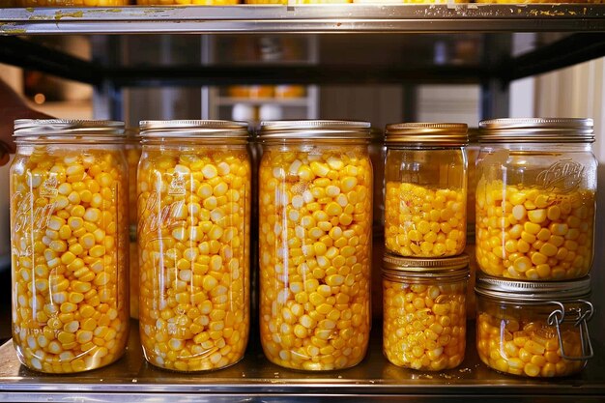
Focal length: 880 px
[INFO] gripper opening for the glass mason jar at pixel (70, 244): 0.088 metres
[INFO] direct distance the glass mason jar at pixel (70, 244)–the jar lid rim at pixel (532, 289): 0.355 metres
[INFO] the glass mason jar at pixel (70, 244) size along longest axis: 0.194 metres
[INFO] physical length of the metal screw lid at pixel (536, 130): 0.087 metres
